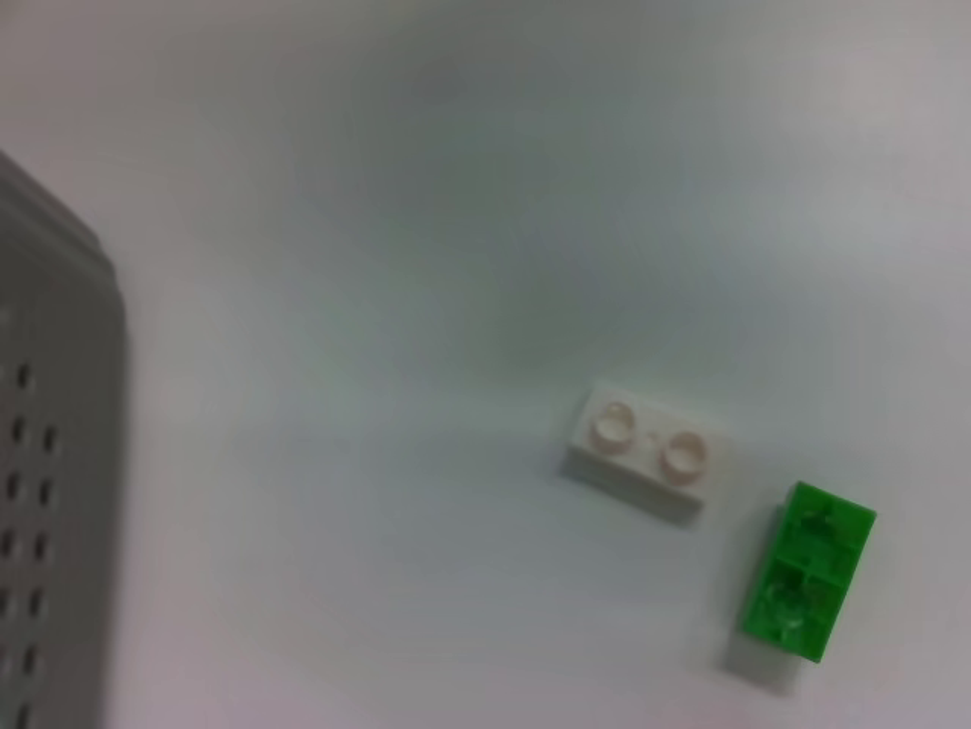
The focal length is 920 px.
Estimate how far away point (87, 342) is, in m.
0.196
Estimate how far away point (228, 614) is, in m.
0.207
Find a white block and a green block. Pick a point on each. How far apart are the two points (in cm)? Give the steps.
White block: at (672, 454), depth ≈ 19.4 cm
Green block: at (807, 570), depth ≈ 18.4 cm
Difference in the image plane ≈ 3.3 cm
Depth difference = 19.4 − 18.4 = 1.0 cm
Straight-line distance = √(difference in the image plane² + depth difference²) = √(3.3² + 1.0²) = 3.4 cm
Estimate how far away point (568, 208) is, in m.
0.219
